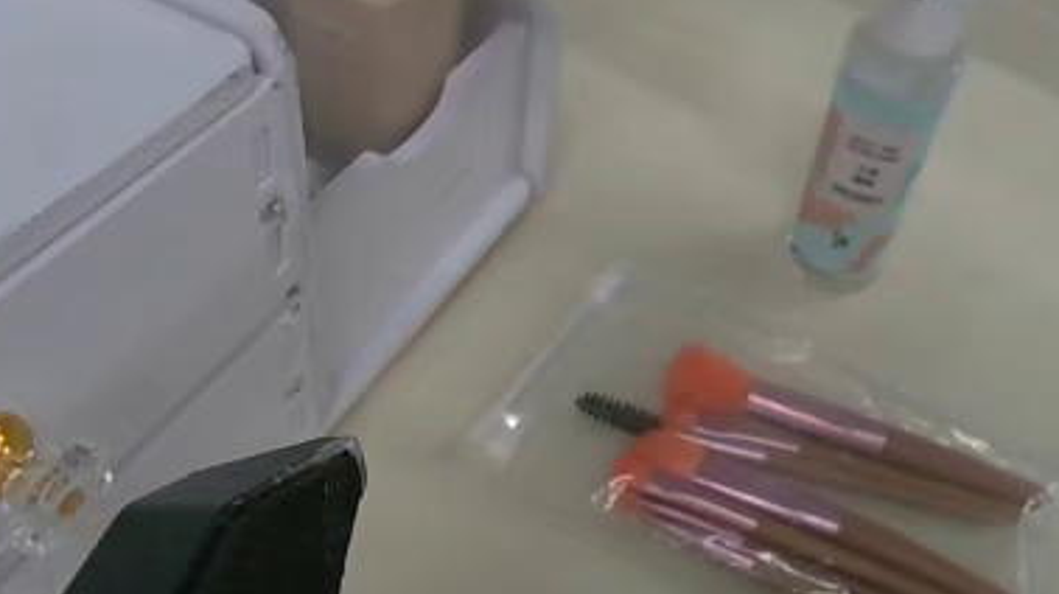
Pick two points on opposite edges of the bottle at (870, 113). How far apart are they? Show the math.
Physical size ≈ 3.0 cm
Opposite edges: (833, 101), (934, 135)
Apparent size = √((934 - 833)² + (135 - 101)²) = 107 px
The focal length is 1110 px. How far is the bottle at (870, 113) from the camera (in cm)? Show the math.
Depth = focal length · physical size / apparent size = 1110 · 3.0 / 107 = 31.1 cm
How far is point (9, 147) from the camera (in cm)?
17.3
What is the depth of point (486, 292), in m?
0.336
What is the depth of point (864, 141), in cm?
31.0
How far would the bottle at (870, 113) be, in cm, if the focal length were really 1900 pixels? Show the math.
Depth = focal length · physical size / apparent size = 1900 · 3.0 / 107 = 53.3 cm
